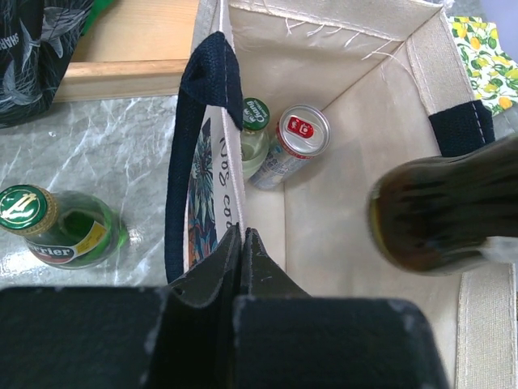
### Fingers closer to the bag seen at (376, 64) or the dark strap handle seen at (211, 83)?
the dark strap handle

### In which direction and by how much should the end effector translate sideways to align with the green bottle seen at (69, 228) (inches)?
4.9 in to the left

### depth from camera for the green bottle seen at (69, 228)
(in inches)
8.5 in

